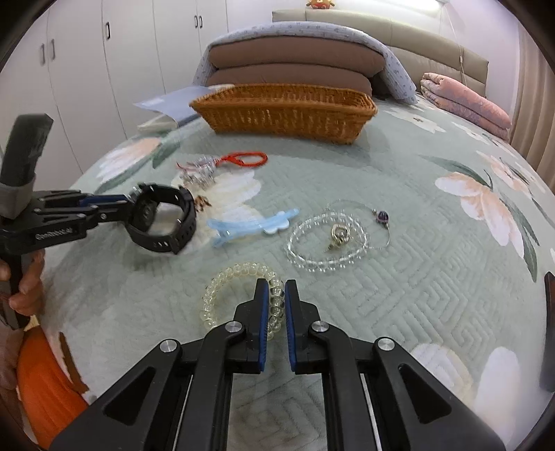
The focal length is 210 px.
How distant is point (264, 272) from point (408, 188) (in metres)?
0.19

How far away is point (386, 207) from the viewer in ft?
0.60

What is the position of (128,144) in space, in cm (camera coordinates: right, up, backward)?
(-34.2, 20.1, -37.7)

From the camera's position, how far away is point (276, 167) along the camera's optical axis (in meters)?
0.24

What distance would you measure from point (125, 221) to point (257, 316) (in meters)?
0.14

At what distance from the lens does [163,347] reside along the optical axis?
0.06 m

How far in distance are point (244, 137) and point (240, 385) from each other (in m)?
0.31

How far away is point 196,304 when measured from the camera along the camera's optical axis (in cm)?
12.7

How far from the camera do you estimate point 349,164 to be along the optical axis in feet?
0.79

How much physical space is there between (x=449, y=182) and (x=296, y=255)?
25.1cm

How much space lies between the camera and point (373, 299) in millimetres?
124

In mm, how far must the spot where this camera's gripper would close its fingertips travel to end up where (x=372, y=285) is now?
64

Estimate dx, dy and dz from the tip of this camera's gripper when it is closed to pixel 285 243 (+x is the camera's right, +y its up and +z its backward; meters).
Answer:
(0.006, 0.027, -0.031)

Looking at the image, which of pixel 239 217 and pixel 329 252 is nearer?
pixel 329 252

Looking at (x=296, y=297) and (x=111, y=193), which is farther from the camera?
(x=111, y=193)

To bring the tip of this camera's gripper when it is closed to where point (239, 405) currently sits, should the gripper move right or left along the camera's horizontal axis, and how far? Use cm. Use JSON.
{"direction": "left", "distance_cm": 2.1}

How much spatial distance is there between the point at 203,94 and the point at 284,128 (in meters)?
0.39

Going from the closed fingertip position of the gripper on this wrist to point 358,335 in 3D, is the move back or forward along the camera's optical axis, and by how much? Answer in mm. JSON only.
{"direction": "back", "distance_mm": 21}

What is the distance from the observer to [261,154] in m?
0.25

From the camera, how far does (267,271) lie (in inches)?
5.19

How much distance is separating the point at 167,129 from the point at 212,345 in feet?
1.57

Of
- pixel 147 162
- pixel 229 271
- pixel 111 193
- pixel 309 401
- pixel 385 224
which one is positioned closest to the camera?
pixel 309 401

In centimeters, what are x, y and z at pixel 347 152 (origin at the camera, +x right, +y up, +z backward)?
(9.7, 10.7, -26.4)

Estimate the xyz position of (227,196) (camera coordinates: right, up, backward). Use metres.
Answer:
(-0.048, 0.034, -0.204)

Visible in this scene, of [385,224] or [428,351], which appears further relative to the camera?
[385,224]

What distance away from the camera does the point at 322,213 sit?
0.593ft

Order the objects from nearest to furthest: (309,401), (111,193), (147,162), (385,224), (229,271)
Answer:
(309,401) → (229,271) → (385,224) → (111,193) → (147,162)
